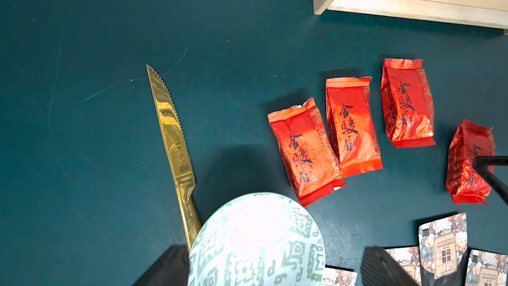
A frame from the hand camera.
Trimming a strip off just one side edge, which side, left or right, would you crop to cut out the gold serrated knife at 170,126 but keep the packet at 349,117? left
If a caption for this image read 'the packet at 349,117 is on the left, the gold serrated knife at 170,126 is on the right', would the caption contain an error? yes
